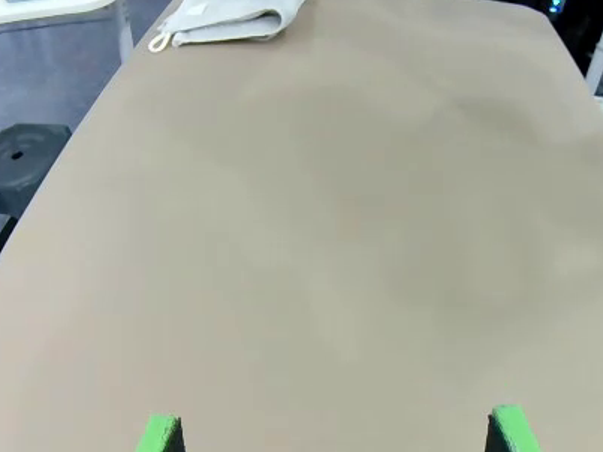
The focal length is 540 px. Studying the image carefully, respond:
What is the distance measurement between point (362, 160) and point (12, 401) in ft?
1.186

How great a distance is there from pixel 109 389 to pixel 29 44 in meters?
3.059

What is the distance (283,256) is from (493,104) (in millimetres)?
330

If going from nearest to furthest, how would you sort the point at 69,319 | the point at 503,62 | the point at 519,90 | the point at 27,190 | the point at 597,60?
the point at 69,319 → the point at 519,90 → the point at 503,62 → the point at 27,190 → the point at 597,60

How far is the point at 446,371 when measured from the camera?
347 mm

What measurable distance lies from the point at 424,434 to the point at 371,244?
16.3 cm

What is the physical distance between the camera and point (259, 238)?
0.433 m

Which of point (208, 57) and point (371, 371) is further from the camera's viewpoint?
point (208, 57)

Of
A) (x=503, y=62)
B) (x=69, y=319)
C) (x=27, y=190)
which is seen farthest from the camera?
(x=27, y=190)

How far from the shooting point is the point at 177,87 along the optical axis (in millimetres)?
601

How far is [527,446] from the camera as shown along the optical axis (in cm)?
10.4

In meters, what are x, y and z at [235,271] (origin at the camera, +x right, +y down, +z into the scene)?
(-0.050, 0.034, 0.408)

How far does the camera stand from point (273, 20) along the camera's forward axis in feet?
2.242

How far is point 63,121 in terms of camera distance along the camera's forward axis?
2158 millimetres

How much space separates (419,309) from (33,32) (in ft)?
10.742

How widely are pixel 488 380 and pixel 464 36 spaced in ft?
1.758

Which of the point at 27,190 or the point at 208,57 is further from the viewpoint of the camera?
the point at 27,190

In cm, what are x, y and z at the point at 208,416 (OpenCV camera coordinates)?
(-6.0, 11.9, 32.4)

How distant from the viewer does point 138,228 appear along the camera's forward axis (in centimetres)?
44.2

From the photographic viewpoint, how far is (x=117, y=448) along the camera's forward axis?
0.307 m

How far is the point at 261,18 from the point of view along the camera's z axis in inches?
27.06

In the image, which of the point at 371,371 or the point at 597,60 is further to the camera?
the point at 597,60

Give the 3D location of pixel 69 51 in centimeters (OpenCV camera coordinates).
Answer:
(-124.8, -95.2, 264.6)
